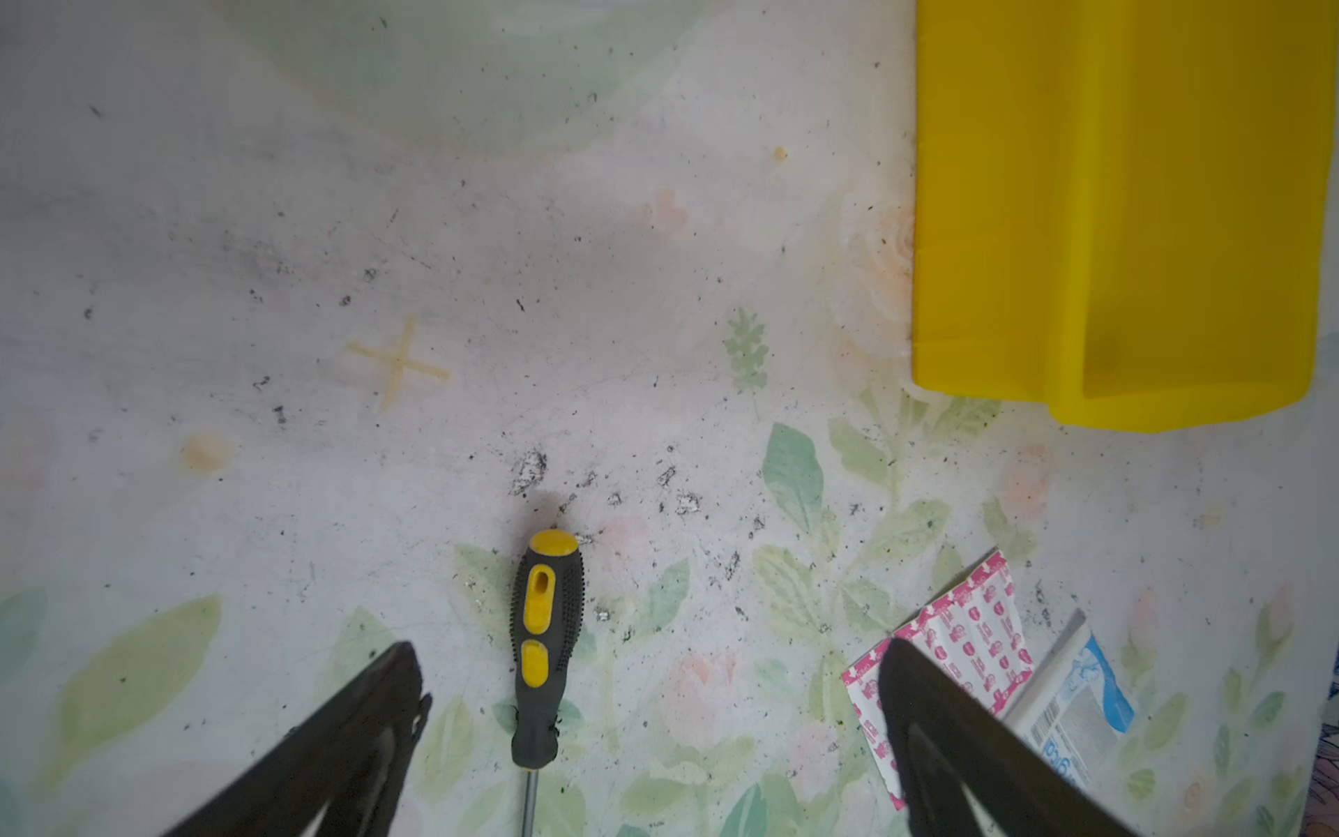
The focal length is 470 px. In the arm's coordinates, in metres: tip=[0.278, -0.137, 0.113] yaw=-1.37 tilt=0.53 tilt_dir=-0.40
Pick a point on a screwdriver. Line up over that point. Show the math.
Screwdriver: at (546, 594)
Where the gripper would land: (577, 544)
Error right in the picture ≈ -0.012 m
Error up in the picture ≈ -0.014 m
Picture right, in the arm's axes = (cos(yaw), sin(yaw)) = (cos(-1.37), sin(-1.37)) = (0.199, -0.980)
Picture up, in the arm's axes = (-sin(yaw), cos(yaw)) = (0.980, 0.199)
Move = error right × picture right + error up × picture up = -0.012 × (0.199, -0.980) + (-0.014) × (0.980, 0.199) = (-0.016, 0.009) m
New position = tip + move = (0.278, -0.137) + (-0.016, 0.009) = (0.262, -0.128) m
Length of the move = √((-0.016)² + 0.009²) = 0.018 m
Lined up to begin with (within 0.02 m)? 0.018 < 0.02, so yes
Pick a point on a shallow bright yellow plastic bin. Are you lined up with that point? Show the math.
Shallow bright yellow plastic bin: at (1076, 309)
Where the gripper would land: (577, 544)
Error right in the picture ≈ 0.166 m
Error up in the picture ≈ 0.079 m
Picture right, in the arm's axes = (cos(yaw), sin(yaw)) = (cos(-1.37), sin(-1.37)) = (0.199, -0.980)
Picture up, in the arm's axes = (-sin(yaw), cos(yaw)) = (0.980, 0.199)
Move = error right × picture right + error up × picture up = 0.166 × (0.199, -0.980) + 0.079 × (0.980, 0.199) = (0.110, -0.147) m
New position = tip + move = (0.278, -0.137) + (0.110, -0.147) = (0.388, -0.284) m
Length of the move = √(0.110² + (-0.147)²) = 0.184 m
Lined up (within 0.02 m)? 0.184 ≥ 0.02, so no
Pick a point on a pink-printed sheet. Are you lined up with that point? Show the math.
Pink-printed sheet: at (964, 629)
Where the gripper would land: (577, 544)
Error right in the picture ≈ 0.219 m
Error up in the picture ≈ -0.072 m
Picture right, in the arm's axes = (cos(yaw), sin(yaw)) = (cos(-1.37), sin(-1.37)) = (0.199, -0.980)
Picture up, in the arm's axes = (-sin(yaw), cos(yaw)) = (0.980, 0.199)
Move = error right × picture right + error up × picture up = 0.219 × (0.199, -0.980) + (-0.072) × (0.980, 0.199) = (-0.027, -0.229) m
New position = tip + move = (0.278, -0.137) + (-0.027, -0.229) = (0.251, -0.366) m
Length of the move = √((-0.027)² + (-0.229)²) = 0.231 m
Lined up (within 0.02 m)? 0.231 ≥ 0.02, so no
